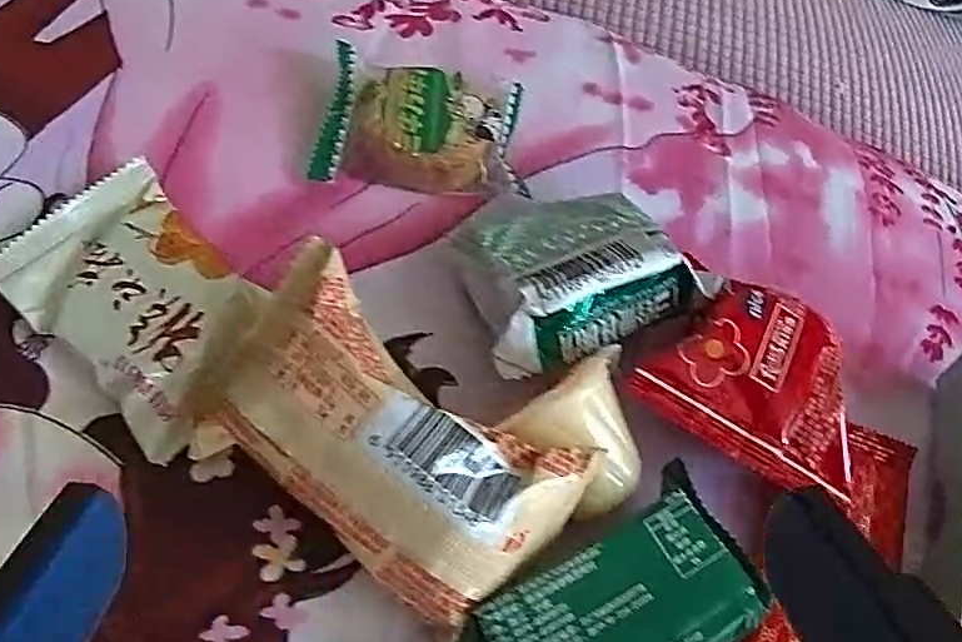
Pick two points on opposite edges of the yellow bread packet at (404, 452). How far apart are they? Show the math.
Actual size ~ 9.0 cm
Opposite edges: (246, 334), (536, 551)
Apparent size = sqrt((536 - 246)**2 + (551 - 334)**2) = 362 px
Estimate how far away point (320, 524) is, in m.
0.198
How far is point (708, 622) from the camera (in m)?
0.169
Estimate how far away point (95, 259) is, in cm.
21.5
